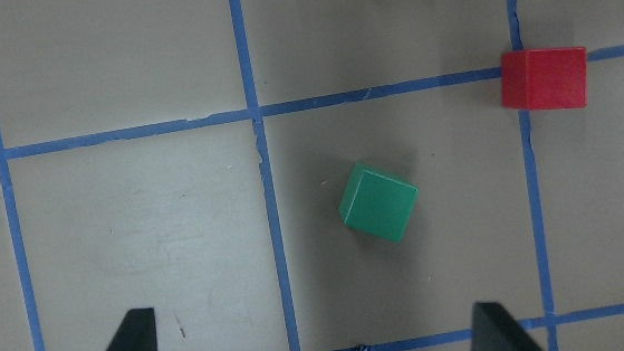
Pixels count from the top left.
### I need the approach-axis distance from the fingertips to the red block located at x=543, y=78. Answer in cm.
approx. 27.1cm

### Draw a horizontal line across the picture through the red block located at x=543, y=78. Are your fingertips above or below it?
below

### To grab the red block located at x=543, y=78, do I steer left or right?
right

